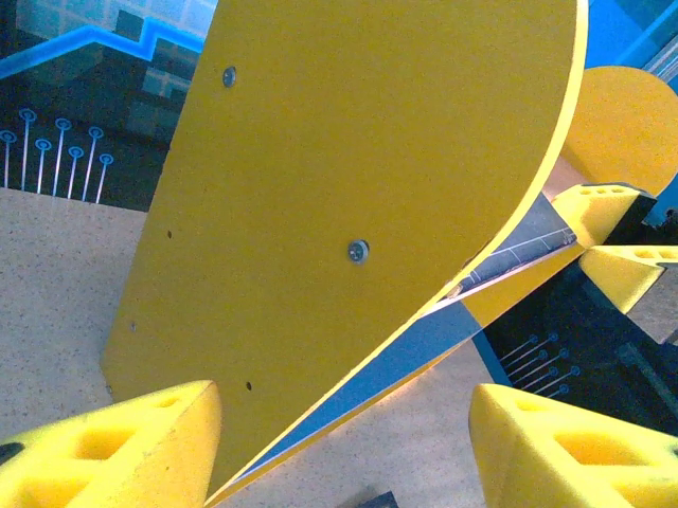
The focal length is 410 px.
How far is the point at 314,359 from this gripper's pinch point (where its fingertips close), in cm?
11.8

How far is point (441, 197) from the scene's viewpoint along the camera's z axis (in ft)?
0.487

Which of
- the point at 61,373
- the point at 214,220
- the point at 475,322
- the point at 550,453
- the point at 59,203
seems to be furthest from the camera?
the point at 475,322

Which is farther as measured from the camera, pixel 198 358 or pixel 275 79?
pixel 198 358

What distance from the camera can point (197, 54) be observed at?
511 millimetres

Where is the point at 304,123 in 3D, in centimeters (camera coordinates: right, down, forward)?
(-1.6, -6.1, 19.2)

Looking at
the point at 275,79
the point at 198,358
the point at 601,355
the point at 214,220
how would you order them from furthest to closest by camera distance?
the point at 601,355
the point at 198,358
the point at 214,220
the point at 275,79

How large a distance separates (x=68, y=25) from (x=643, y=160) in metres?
0.689

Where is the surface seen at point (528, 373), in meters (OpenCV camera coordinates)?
(0.395, 0.250, 0.854)

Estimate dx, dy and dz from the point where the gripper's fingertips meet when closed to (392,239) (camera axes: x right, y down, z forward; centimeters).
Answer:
(2.0, -4.0, 7.2)

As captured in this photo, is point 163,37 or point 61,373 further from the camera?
point 163,37

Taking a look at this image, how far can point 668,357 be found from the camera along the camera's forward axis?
2.176ft

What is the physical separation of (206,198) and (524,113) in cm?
19.7

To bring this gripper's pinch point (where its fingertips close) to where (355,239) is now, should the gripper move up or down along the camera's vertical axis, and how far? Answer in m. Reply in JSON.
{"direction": "up", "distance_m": 0.040}

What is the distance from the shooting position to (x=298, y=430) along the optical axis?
39.2cm

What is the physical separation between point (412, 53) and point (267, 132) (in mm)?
89

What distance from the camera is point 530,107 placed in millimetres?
125

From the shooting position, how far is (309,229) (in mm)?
198

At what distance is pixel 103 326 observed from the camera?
1.664 ft

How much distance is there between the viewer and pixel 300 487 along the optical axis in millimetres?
503

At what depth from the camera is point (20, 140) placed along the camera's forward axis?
0.525 m

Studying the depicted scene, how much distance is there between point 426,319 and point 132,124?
49.5 centimetres

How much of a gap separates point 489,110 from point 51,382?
508mm

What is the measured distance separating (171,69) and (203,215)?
1.135ft

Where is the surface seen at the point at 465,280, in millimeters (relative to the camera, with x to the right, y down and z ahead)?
(58, 13, 189)

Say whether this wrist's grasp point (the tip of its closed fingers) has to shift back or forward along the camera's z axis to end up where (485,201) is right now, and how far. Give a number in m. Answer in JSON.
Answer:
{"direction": "forward", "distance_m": 0.044}
